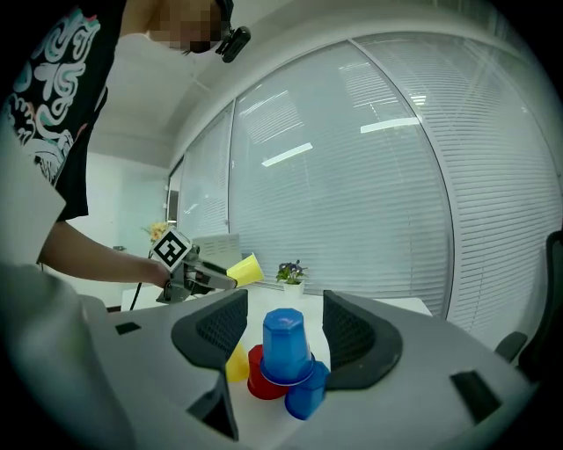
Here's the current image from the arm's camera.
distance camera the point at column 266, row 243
26.6 in

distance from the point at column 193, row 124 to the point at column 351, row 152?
90.9 in

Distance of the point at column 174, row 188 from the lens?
84.1 in

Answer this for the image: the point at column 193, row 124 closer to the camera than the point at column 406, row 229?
No

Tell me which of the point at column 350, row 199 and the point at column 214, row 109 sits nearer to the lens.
The point at column 350, row 199

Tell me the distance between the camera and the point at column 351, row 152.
18.4 in

